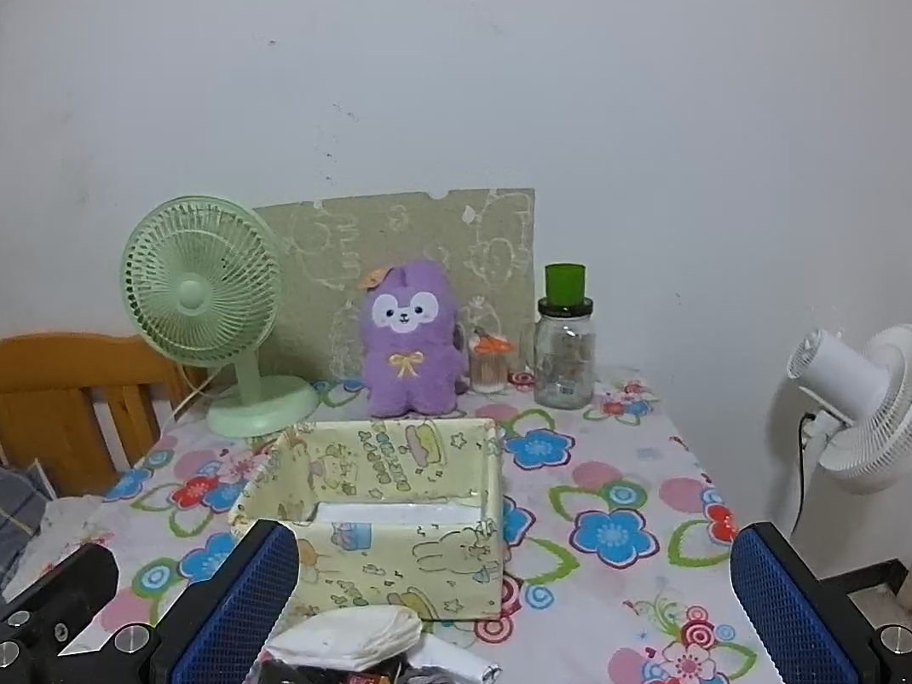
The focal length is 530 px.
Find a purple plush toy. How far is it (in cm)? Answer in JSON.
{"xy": [411, 367], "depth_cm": 67.0}
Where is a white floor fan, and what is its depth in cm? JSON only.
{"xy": [884, 397], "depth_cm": 65.6}
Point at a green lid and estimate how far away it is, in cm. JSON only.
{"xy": [562, 275], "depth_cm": 64.4}
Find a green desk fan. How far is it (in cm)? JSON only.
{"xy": [202, 270], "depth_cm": 51.3}
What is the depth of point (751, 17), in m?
0.623
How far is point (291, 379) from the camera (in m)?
0.759
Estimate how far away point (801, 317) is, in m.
0.825
